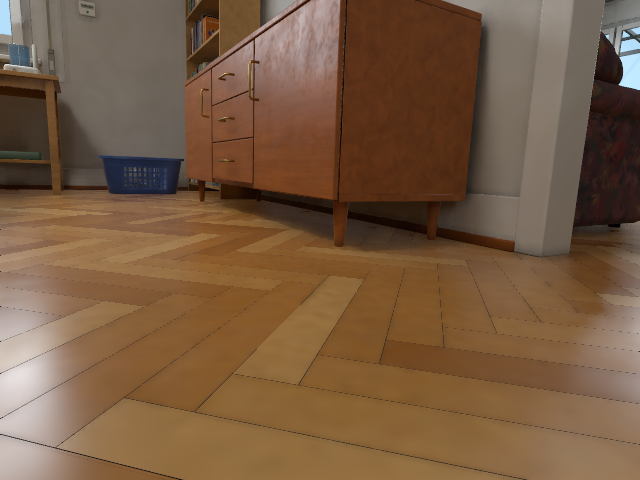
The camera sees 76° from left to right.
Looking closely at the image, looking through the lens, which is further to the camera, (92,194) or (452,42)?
(92,194)

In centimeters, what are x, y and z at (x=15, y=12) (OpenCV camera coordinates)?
(-211.3, -157.9, 284.5)

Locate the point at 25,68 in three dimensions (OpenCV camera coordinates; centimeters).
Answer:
(-188.5, -109.8, 262.4)

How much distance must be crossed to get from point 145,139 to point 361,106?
9.367 feet

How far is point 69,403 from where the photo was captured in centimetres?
38.3

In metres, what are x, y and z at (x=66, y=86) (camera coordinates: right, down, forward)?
(-1.918, -1.162, 3.102)

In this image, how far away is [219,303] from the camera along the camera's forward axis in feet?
2.22

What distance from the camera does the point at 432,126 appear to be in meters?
1.24

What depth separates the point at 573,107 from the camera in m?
1.12

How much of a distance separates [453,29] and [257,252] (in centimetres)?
87.5

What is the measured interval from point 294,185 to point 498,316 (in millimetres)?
788

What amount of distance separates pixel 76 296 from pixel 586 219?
1836 mm

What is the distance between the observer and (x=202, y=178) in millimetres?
2253

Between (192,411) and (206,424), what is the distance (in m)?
0.03

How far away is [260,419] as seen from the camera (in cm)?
36.9

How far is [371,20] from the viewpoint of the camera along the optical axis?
1.07 m

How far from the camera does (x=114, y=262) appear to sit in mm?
929

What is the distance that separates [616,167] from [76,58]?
3.56 m

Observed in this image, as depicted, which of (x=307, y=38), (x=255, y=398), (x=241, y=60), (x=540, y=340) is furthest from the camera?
(x=241, y=60)

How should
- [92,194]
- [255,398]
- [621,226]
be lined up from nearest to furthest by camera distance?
[255,398], [621,226], [92,194]

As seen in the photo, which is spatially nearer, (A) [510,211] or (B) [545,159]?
(B) [545,159]

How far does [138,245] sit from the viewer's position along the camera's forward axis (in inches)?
44.57
